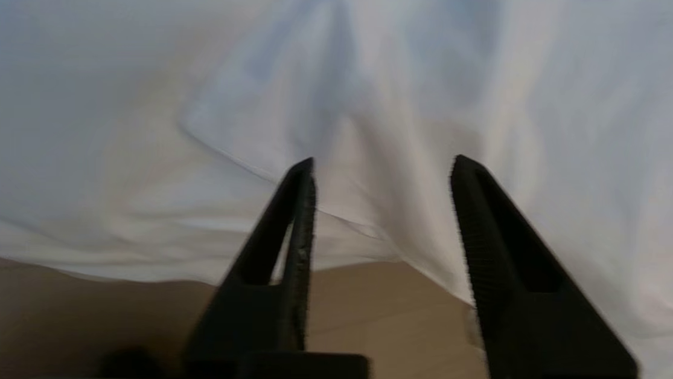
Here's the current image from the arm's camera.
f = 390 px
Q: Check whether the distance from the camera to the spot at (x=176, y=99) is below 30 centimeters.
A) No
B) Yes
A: B
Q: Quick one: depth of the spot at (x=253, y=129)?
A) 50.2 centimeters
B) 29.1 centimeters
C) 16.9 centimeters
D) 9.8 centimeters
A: C
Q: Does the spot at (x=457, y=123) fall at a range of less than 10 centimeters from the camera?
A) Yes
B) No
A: B
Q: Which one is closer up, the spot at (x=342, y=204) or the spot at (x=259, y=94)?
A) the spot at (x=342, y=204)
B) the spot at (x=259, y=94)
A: B
